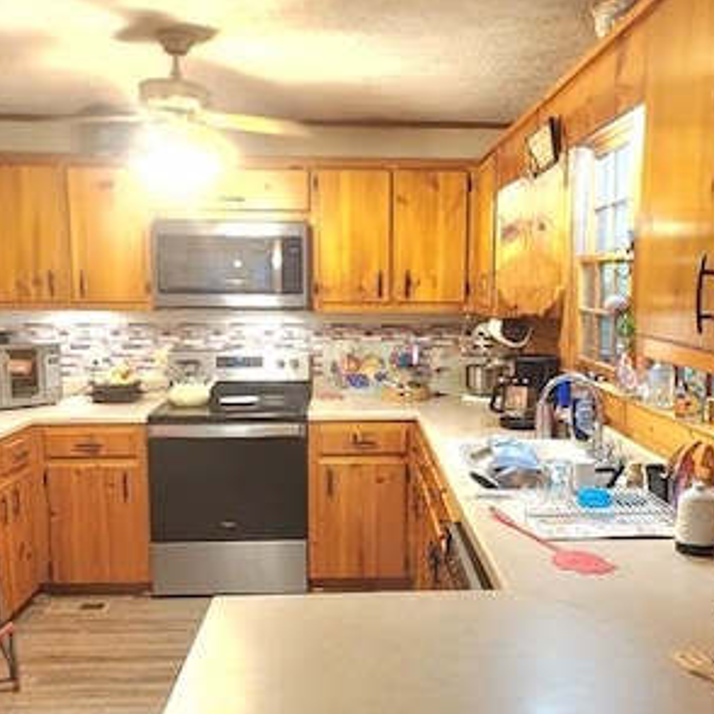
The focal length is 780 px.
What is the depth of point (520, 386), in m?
3.299
